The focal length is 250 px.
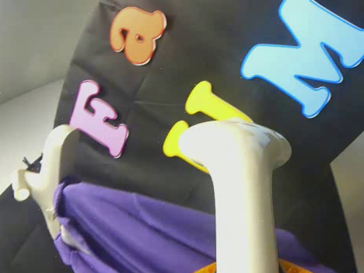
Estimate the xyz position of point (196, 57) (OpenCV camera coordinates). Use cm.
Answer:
(3.6, -29.7, 80.2)

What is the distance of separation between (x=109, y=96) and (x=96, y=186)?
73.4cm

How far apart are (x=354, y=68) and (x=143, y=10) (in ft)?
2.440

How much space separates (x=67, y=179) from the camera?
38.4 cm

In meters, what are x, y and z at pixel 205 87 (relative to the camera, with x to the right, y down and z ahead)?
(0.073, -0.185, 0.824)

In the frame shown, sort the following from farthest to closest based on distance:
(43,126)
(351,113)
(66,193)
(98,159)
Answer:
(43,126)
(98,159)
(351,113)
(66,193)

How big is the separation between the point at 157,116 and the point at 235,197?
0.835 metres

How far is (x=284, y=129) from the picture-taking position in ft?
2.463

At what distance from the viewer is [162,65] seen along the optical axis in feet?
2.843

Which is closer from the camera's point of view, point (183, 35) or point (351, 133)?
point (351, 133)

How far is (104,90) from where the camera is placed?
1007mm

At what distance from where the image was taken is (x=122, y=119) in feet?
3.333

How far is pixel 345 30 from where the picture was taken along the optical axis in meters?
0.564

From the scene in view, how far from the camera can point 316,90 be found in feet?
2.180

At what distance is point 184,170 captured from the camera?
3.171ft

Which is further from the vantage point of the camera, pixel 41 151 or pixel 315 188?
pixel 41 151

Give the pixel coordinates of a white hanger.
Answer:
(41, 178)

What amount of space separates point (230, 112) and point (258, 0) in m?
0.426
